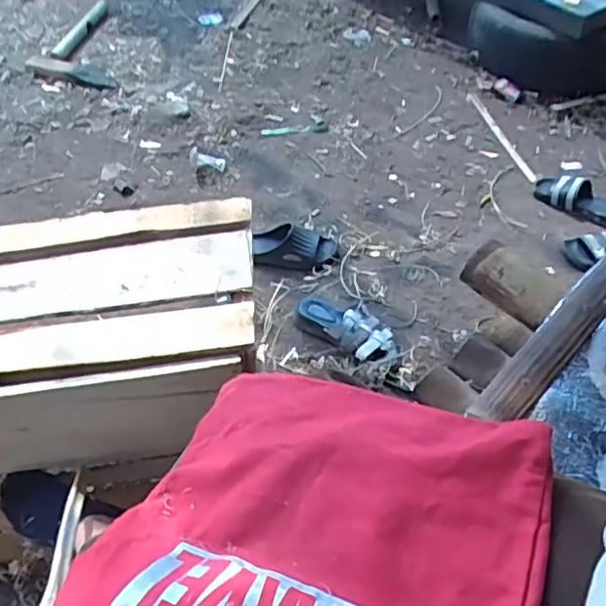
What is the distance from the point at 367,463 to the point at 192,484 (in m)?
0.152

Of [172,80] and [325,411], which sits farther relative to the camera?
[172,80]

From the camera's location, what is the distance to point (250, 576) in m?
0.438

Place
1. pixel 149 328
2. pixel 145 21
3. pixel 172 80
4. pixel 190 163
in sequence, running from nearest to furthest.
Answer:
1. pixel 149 328
2. pixel 190 163
3. pixel 172 80
4. pixel 145 21

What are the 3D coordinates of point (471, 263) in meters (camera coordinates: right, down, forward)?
(0.188, -0.044, 0.694)

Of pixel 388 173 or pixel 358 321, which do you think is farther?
pixel 388 173

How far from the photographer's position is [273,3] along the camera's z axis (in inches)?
86.94

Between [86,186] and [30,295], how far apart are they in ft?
2.877

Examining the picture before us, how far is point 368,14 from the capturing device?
7.093 ft

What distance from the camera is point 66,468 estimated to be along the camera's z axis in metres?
0.827

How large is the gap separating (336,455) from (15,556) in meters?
0.750

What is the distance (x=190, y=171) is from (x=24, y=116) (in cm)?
55.0

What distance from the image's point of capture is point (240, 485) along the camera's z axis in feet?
1.600

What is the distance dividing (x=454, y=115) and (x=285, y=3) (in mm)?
807

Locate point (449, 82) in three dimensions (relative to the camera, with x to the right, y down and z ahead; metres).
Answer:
(0.472, -0.712, 2.005)

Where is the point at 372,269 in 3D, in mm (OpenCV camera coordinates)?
(160, -77, 1422)

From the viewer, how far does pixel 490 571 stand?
0.404 metres

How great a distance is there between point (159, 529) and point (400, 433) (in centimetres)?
19.9

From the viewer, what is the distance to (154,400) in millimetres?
767

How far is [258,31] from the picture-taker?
2.135m

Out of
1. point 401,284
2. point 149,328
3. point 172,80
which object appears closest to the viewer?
point 149,328

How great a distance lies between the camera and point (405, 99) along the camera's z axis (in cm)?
193.1

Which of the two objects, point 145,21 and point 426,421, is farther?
point 145,21
